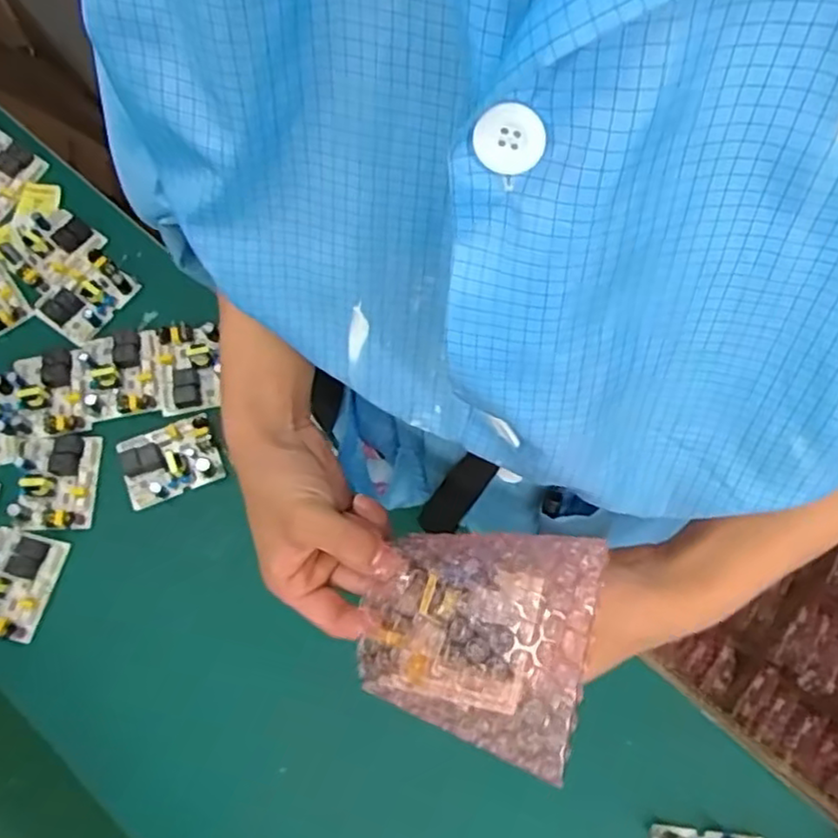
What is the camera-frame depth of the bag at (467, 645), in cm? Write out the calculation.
Edges: (555, 535), (556, 787)
Real span across the view ≈ 11.6 cm
Span in pixels = √((556 - 555)² + (787 - 535)²) = 252 px
Focal length ≈ 680 px
Distance = focal length · real span / span in pixels = 680 · 11.6 / 252 = 31.3 cm
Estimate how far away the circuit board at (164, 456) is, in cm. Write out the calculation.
Edges: (123, 479), (218, 444)
Real span across the view ≈ 8.6 cm
Span in pixels = √((218 - 123)² + (479 - 444)²) = 101 px
Distance = focal length · real span / span in pixels = 680 · 8.6 / 101 = 57.9 cm
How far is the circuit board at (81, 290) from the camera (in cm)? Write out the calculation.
Edges: (114, 262), (52, 327)
Real span across the view ≈ 8.4 cm
Span in pixels = √((114 - 52)² + (327 - 262)²) = 90 px
Distance = focal length · real span / span in pixels = 680 · 8.4 / 90 = 63.5 cm
